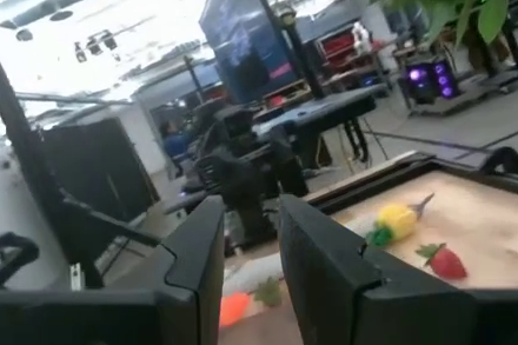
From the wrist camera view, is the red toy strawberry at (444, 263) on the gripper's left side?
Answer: nope
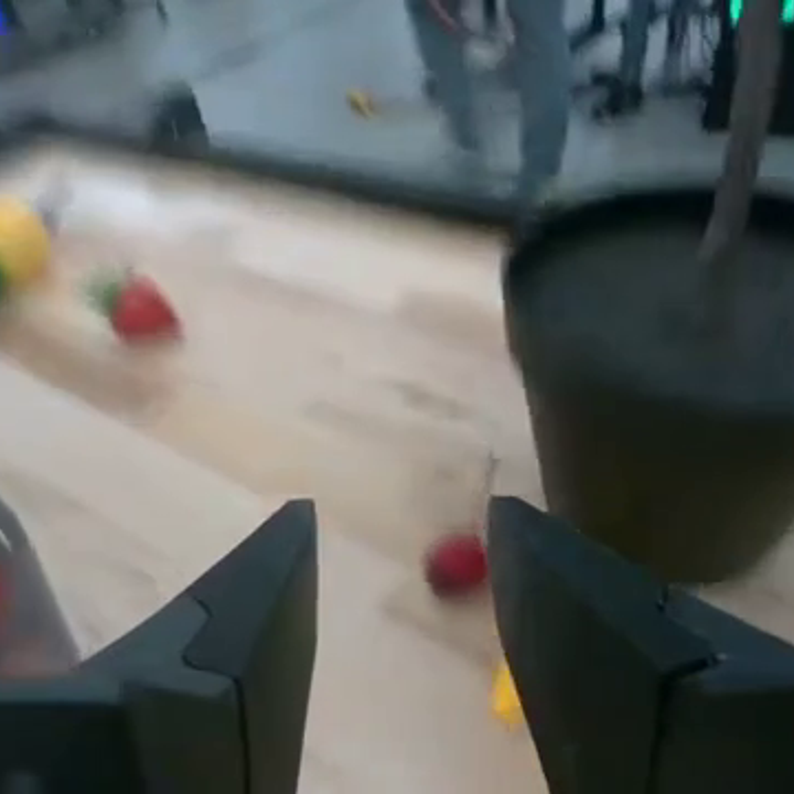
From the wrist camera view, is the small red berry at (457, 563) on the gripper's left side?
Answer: nope
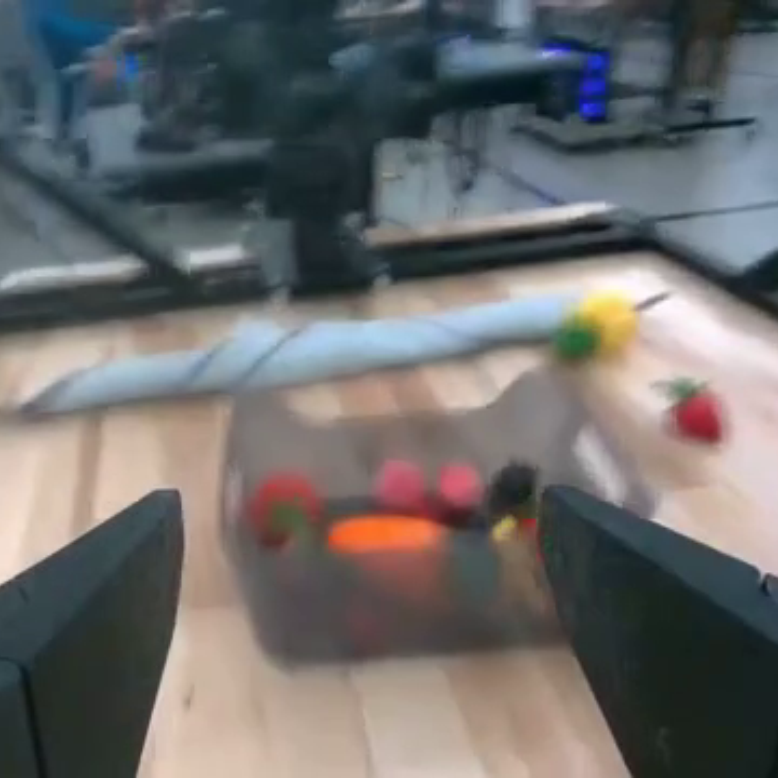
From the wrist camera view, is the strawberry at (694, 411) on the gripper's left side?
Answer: nope
